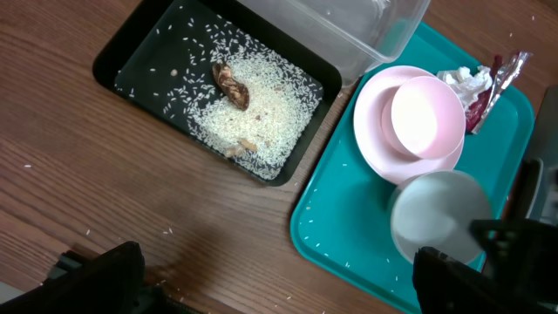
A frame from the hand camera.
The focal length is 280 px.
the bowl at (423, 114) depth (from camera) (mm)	434
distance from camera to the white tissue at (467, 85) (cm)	42
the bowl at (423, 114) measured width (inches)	5
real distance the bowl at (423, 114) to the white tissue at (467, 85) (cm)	8
